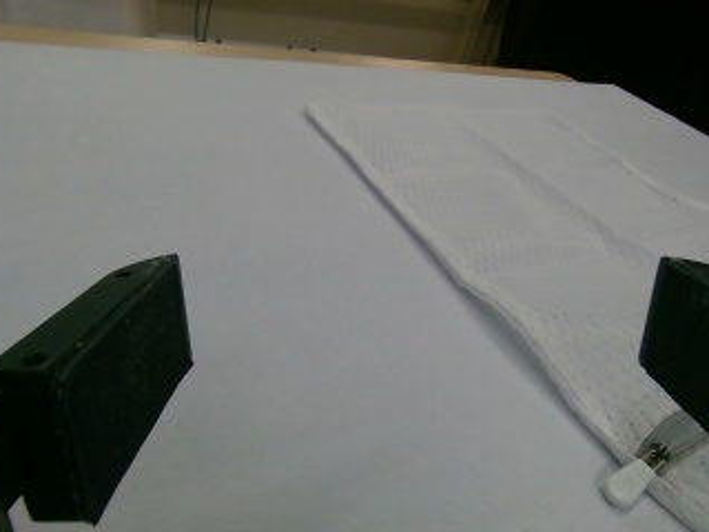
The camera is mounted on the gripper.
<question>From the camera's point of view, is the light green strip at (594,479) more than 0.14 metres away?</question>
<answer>can't see any light green strip</answer>
<question>Ranking the bag at (548,233) and the surface at (639,471) by distance from the camera, which comes out farther?</question>
<answer>bag at (548,233)</answer>
